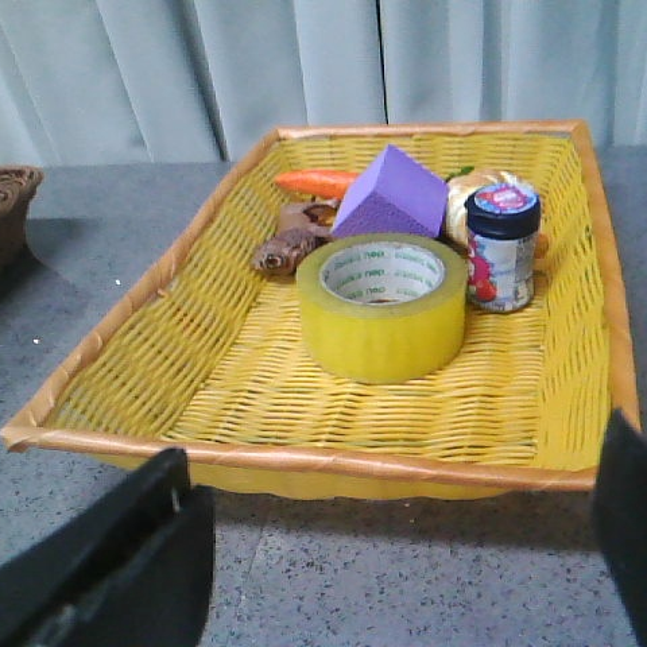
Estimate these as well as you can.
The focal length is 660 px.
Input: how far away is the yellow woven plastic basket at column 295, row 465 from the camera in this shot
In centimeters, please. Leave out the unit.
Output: 28.9
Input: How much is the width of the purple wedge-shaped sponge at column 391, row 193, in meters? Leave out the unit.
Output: 0.079
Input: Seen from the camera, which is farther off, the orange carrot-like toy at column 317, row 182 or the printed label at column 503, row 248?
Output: orange carrot-like toy
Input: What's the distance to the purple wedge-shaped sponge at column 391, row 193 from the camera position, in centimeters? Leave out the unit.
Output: 47.3
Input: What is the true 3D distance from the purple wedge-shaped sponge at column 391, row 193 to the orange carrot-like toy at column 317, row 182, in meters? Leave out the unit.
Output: 0.113
